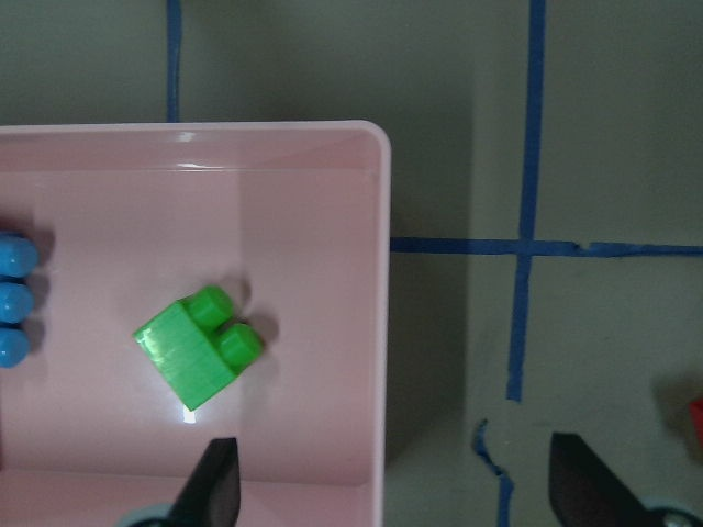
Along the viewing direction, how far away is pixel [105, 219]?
approximately 13.8 inches
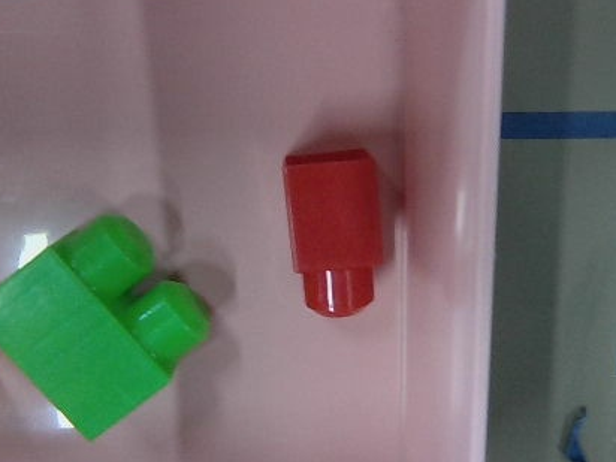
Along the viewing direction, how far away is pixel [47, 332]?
approximately 9.6 inches
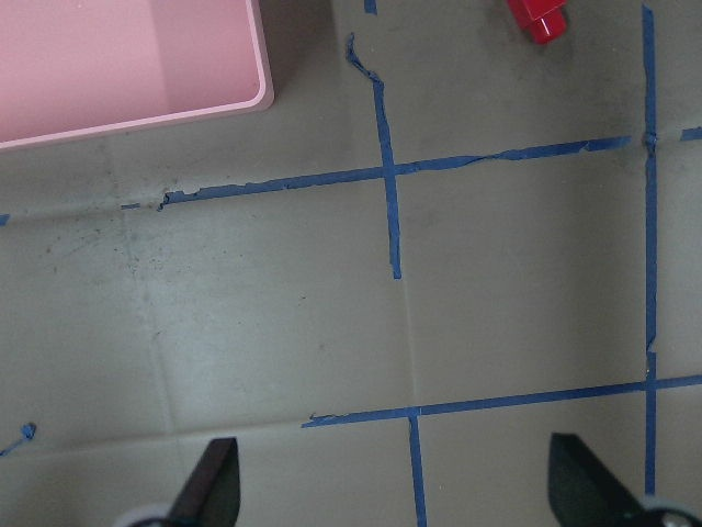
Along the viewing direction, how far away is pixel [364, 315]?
approximately 19.5 inches
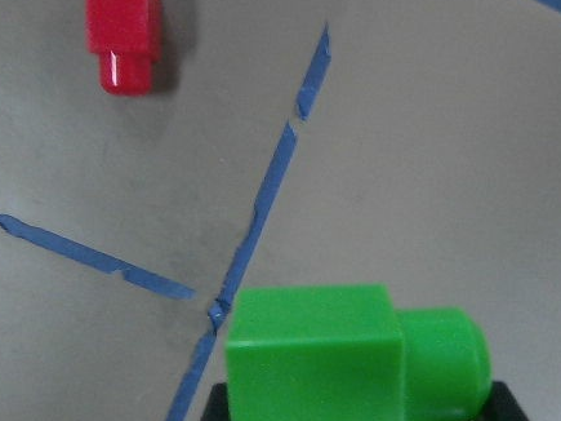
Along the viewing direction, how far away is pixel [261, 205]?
approximately 13.6 inches
